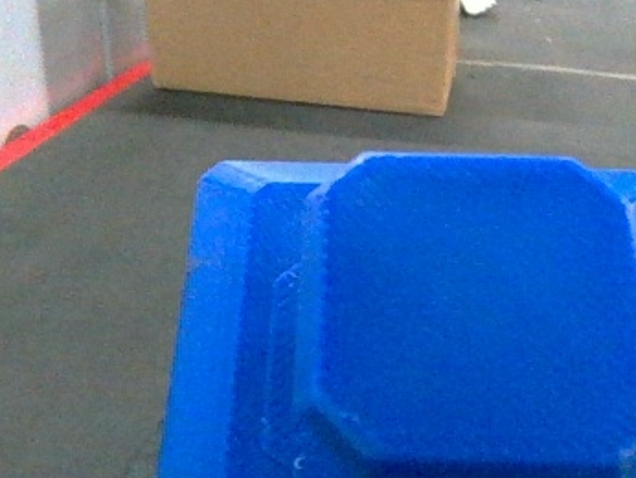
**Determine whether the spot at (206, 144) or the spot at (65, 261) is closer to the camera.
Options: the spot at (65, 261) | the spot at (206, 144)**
the spot at (65, 261)

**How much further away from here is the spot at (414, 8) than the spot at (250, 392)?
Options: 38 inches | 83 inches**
38 inches

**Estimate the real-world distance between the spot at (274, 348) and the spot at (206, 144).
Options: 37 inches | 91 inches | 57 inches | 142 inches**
37 inches

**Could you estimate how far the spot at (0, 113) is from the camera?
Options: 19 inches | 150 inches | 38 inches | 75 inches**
38 inches

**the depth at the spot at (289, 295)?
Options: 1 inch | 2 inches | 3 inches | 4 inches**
3 inches

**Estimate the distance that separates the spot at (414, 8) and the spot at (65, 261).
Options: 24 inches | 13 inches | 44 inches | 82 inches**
24 inches

